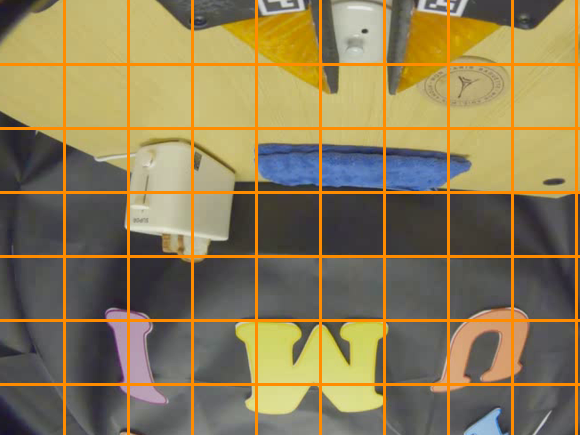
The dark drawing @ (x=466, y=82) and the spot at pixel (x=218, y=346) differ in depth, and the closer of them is the dark drawing @ (x=466, y=82).
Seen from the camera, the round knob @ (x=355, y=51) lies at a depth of 0.10 metres.
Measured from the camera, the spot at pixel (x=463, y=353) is 0.60 metres away.
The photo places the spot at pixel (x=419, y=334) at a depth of 0.61 metres.
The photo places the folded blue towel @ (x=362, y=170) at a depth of 0.47 metres.
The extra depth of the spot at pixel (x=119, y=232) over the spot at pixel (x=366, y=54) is 0.56 metres.
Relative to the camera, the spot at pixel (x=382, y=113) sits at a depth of 0.31 metres.
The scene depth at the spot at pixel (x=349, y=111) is 0.32 metres.
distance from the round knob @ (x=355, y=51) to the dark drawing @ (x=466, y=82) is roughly 0.19 metres
